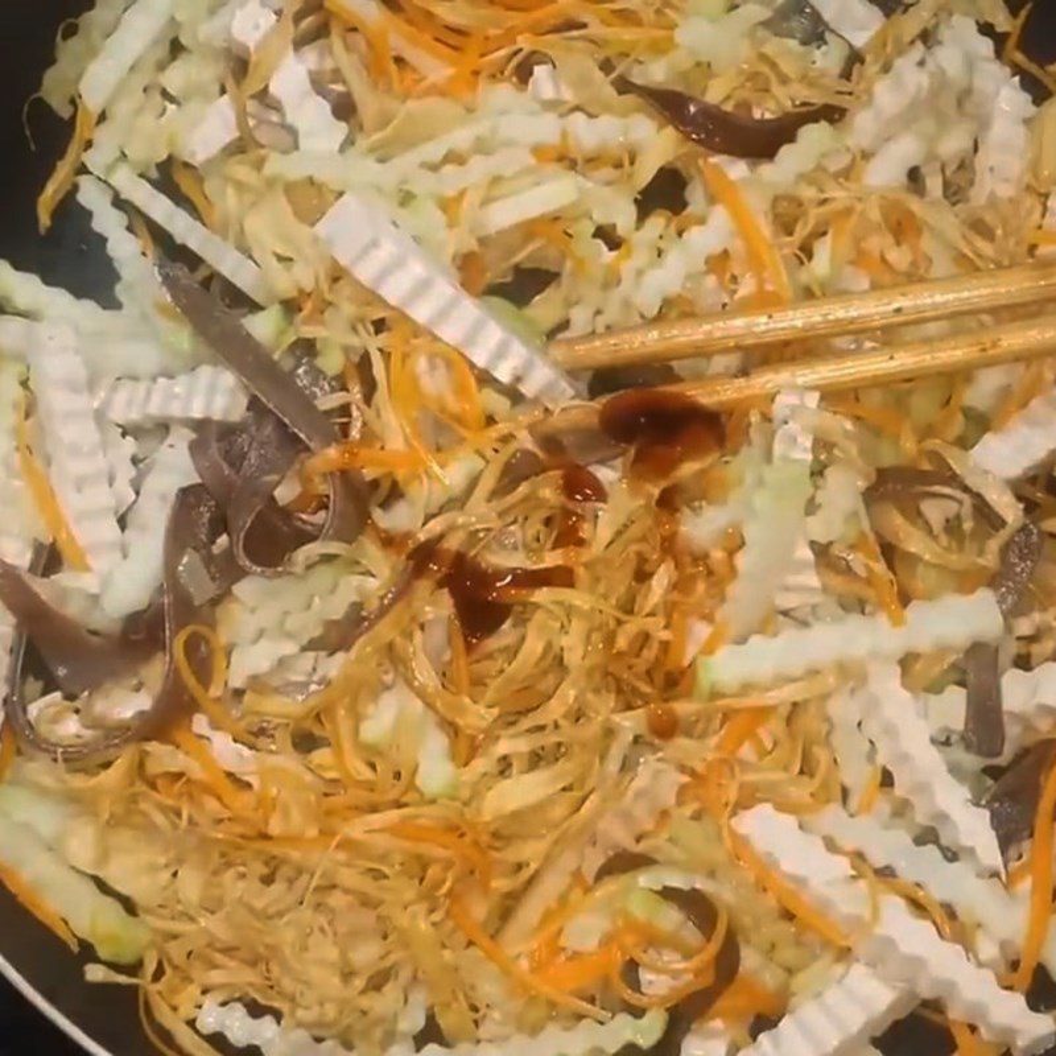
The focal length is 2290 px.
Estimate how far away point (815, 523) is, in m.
0.442
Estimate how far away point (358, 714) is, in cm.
44.8
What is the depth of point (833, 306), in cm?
43.9
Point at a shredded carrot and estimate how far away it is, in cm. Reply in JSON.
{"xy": [46, 499], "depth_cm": 46.1}
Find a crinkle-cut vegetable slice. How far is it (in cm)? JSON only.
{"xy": [856, 642], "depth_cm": 43.9}
